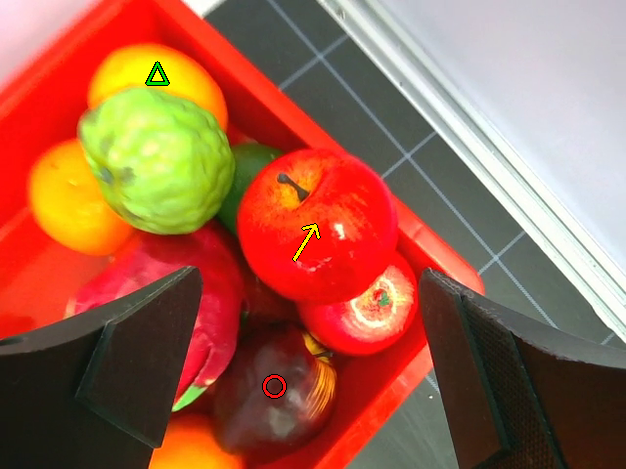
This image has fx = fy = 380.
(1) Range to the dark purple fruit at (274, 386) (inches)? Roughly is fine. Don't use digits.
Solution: Nine inches
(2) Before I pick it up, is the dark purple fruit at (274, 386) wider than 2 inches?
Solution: Yes
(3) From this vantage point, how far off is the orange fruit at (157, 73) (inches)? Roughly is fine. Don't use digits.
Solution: Eight inches
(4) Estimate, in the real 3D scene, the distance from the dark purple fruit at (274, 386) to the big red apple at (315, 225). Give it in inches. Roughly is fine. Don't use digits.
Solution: Four inches
